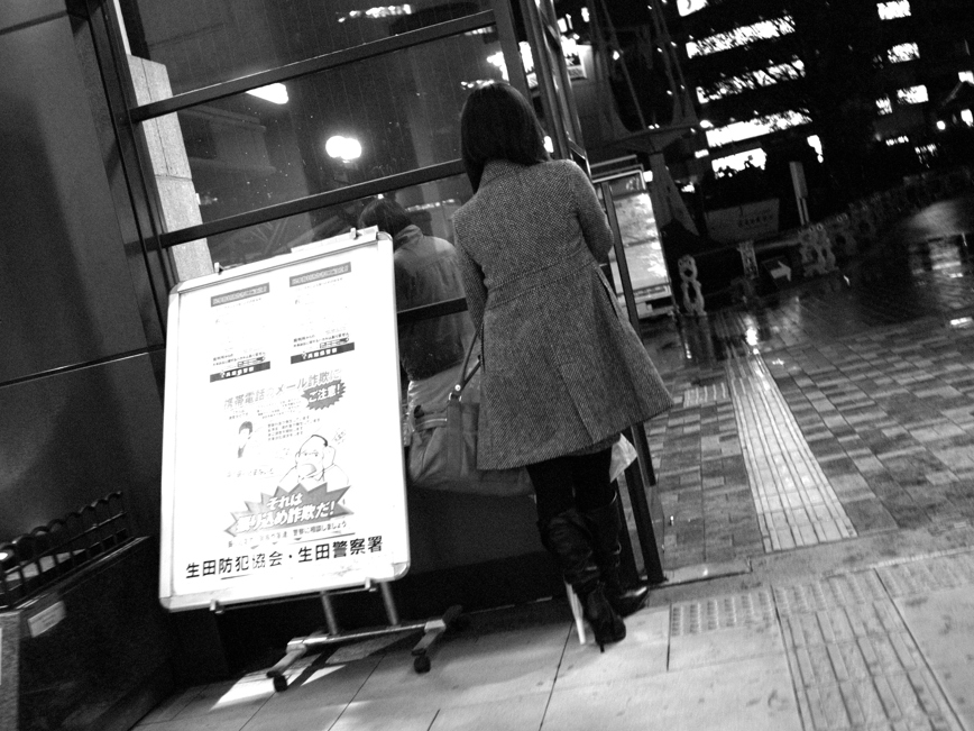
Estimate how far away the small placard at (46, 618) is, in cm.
361.4
